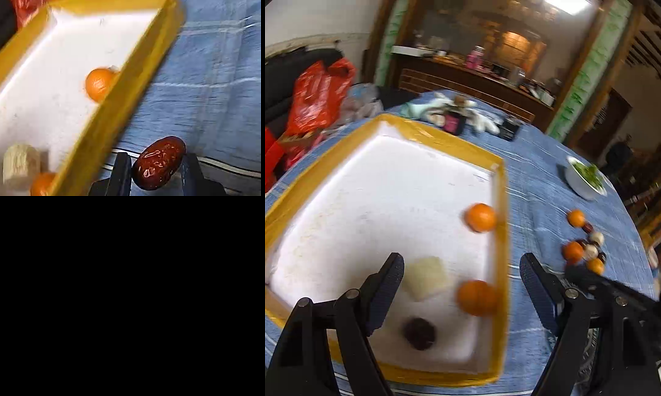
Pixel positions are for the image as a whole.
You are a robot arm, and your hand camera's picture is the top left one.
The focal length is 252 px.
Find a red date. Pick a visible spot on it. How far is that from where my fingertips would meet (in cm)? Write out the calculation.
Where the fingertips would meet: pixel (155, 164), depth ≈ 12.9 cm
Red date: pixel (158, 167), depth ≈ 11.0 cm
Forward = object depth - fingertip depth = 11.0 - 12.9 = -1.9 cm
Right of the fingertips ≈ 0.1 cm
Down from the fingertips ≈ -0.4 cm
Total distance = √(forward² + right² + down²) = √((-1.9)² + 0.1² + (-0.4)²) = 1.9 cm
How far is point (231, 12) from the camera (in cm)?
25.0
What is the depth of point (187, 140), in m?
0.18
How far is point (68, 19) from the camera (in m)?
0.37
